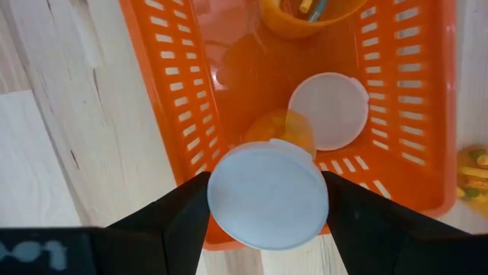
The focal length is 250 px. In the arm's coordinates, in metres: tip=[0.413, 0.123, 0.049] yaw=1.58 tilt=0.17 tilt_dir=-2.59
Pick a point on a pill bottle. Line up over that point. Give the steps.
Pill bottle: pixel (266, 194)
Spot straight below the gripper: (268, 182)
Error right in the picture ≈ -0.001 m
Error up in the picture ≈ 0.008 m (as if seen from straight overhead; perspective puts the point's pixel below the landing spot)
Picture right, in the arm's axes = (cos(yaw), sin(yaw)) = (cos(1.58), sin(1.58)) = (-0.009, 1.000)
Picture up, in the arm's axes = (-sin(yaw), cos(yaw)) = (-1.000, -0.009)
Move = error right × picture right + error up × picture up = -0.001 × (-0.009, 1.000) + 0.008 × (-1.000, -0.009) = (-0.008, -0.001) m
New position = tip + move = (0.413, 0.123) + (-0.008, -0.001) = (0.405, 0.122) m
Length of the move = √((-0.008)² + (-0.001)²) = 0.008 m
Lined up before the move (within 0.02 m)? 0.008 < 0.02, so yes
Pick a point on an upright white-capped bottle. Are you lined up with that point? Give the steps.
Upright white-capped bottle: pixel (328, 111)
Spot straight below the gripper: (268, 182)
Error right in the picture ≈ 0.033 m
Error up in the picture ≈ 0.028 m
Picture right, in the arm's axes = (cos(yaw), sin(yaw)) = (cos(1.58), sin(1.58)) = (-0.009, 1.000)
Picture up, in the arm's axes = (-sin(yaw), cos(yaw)) = (-1.000, -0.009)
Move = error right × picture right + error up × picture up = 0.033 × (-0.009, 1.000) + 0.028 × (-1.000, -0.009) = (-0.028, 0.033) m
New position = tip + move = (0.413, 0.123) + (-0.028, 0.033) = (0.385, 0.156) m
Length of the move = √((-0.028)² + 0.033²) = 0.043 m
Lined up (within 0.02 m)? 0.043 ≥ 0.02, so no
